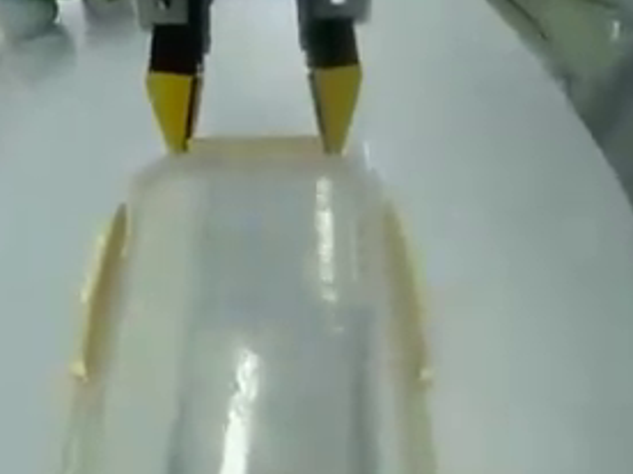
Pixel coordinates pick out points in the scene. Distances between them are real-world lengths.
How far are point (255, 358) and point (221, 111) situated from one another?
0.314 m

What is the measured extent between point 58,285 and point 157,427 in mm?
190

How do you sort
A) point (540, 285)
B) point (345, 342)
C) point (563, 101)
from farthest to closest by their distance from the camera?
point (563, 101), point (540, 285), point (345, 342)

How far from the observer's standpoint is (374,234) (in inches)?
10.61

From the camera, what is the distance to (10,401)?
266mm

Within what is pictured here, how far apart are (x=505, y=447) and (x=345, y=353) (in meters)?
0.117

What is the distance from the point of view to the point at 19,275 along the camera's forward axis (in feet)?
1.113

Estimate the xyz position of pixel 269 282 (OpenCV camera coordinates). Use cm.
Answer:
(-2.4, 2.3, 24.5)

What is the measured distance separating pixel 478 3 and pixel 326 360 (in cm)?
68.4

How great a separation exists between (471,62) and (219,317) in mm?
458

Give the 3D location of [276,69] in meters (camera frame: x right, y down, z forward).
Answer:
(-0.038, -0.188, 0.520)

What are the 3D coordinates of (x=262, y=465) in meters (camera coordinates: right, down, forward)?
(-0.022, 0.098, 0.192)

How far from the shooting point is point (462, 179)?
0.395 meters

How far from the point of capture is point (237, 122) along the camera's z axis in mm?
452

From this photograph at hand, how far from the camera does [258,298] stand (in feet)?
0.788

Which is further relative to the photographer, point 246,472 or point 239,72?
point 239,72

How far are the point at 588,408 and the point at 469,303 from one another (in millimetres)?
107

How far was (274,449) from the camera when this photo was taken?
7.76 inches

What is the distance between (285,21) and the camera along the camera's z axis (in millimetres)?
614

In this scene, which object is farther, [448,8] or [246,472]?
[448,8]

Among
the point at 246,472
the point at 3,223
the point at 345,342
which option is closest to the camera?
the point at 246,472

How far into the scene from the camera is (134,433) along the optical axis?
19.4 centimetres

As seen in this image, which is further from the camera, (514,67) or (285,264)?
(514,67)
